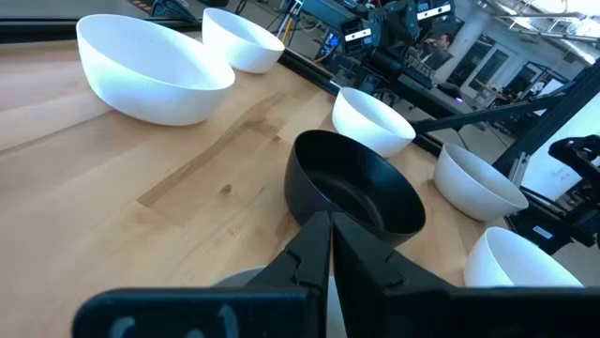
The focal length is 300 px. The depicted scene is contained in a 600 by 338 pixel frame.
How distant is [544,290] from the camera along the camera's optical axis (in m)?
0.035

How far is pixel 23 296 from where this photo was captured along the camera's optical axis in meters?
0.176

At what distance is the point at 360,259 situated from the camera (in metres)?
0.070

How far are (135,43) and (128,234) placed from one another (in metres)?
0.253

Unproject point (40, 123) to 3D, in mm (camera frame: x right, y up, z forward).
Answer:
(-232, 43, 265)

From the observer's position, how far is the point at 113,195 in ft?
0.812

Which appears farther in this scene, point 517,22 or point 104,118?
point 517,22

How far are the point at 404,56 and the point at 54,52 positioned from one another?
0.608m

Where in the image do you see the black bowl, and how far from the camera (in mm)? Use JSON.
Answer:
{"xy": [352, 188], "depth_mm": 397}

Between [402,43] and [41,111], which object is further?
[402,43]

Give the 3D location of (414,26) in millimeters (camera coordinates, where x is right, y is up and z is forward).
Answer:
(225, 290, 604)

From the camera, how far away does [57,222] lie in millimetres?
214

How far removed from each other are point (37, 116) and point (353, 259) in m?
0.327

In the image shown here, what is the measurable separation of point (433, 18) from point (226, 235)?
22.77 inches

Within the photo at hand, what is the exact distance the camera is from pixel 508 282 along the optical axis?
0.990 ft

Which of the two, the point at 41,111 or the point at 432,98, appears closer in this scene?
the point at 41,111

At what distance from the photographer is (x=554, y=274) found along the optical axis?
15.06 inches

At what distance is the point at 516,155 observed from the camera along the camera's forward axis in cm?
67.7
